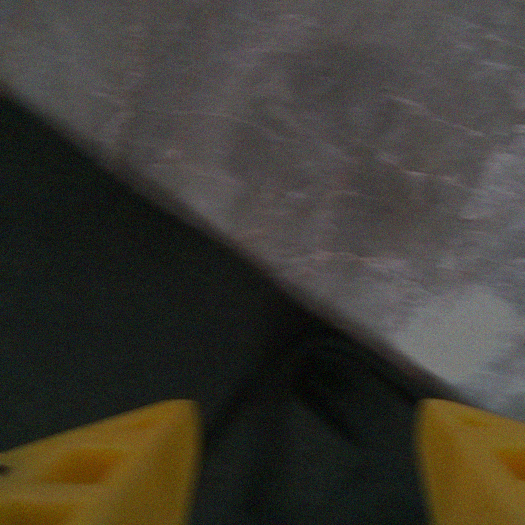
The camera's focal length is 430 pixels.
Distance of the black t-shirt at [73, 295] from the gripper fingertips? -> 0.091 m.
